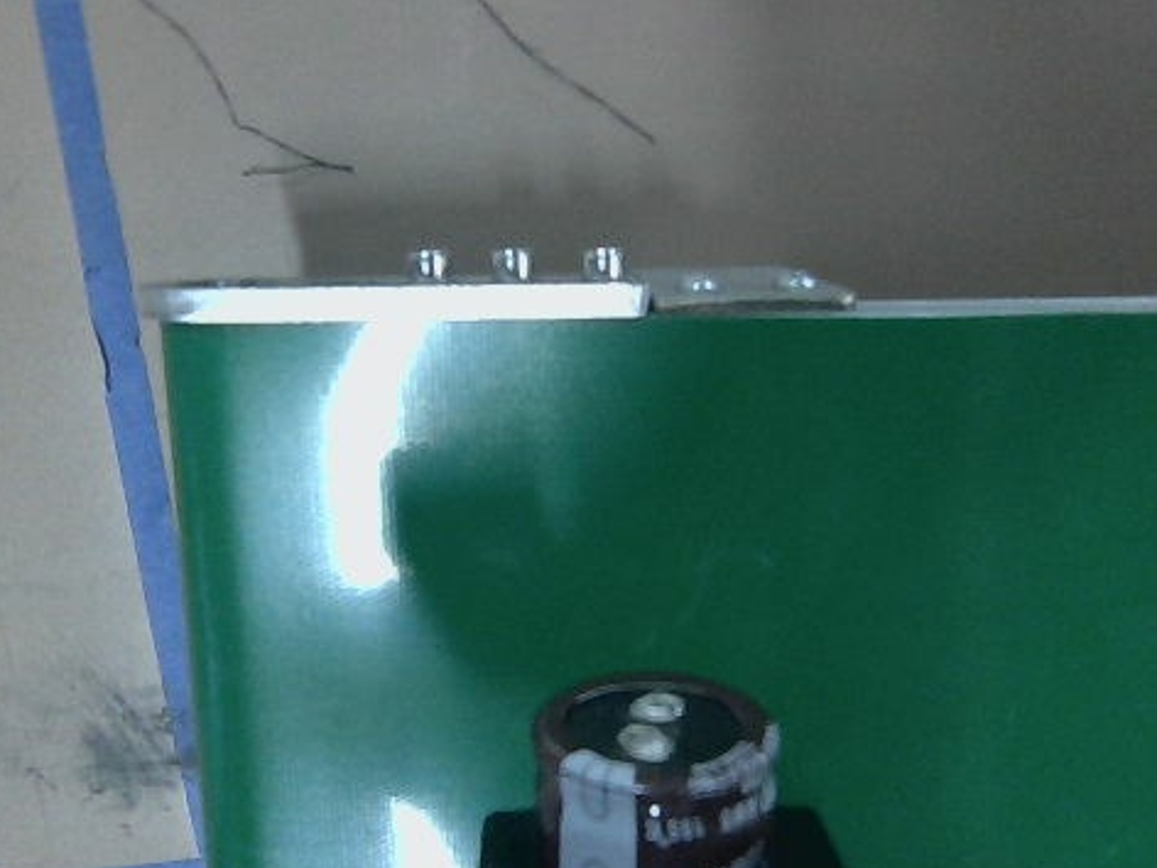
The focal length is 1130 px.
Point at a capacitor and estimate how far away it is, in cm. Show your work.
Pixel: (655, 763)
Endpoints: (545, 865), (766, 865)
Span in pixels = 766 - 545 = 221 px
Actual span: about 2.6 cm
Depth = focal length * actual span / span in pixels = 1130 * 2.6 / 221 = 13.3 cm
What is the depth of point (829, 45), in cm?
23.8
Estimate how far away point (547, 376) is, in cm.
18.2
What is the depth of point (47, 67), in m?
0.242
